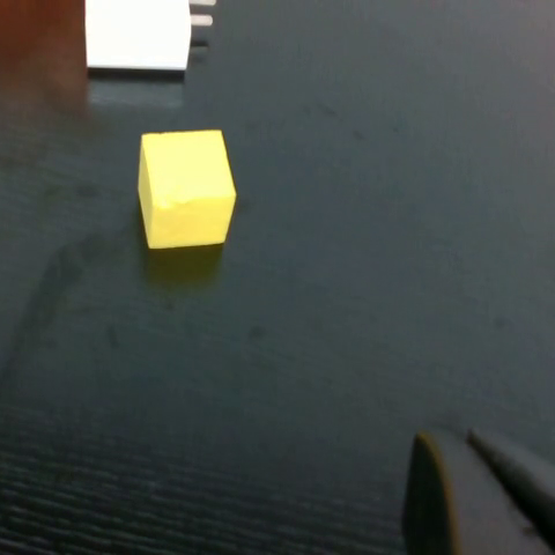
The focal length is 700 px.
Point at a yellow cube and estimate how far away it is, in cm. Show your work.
Location: (185, 186)
Endpoints: (183, 132), (190, 246)
Size in pixels = √((190 − 183)² + (246 − 132)²) = 114 px
Real size ≈ 5.0 cm
Distance = focal length × real size / size in pixels = 700 × 5.0 / 114 = 30.7 cm
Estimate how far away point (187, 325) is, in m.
0.300
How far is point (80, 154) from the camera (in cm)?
33.9
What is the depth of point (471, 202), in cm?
35.3
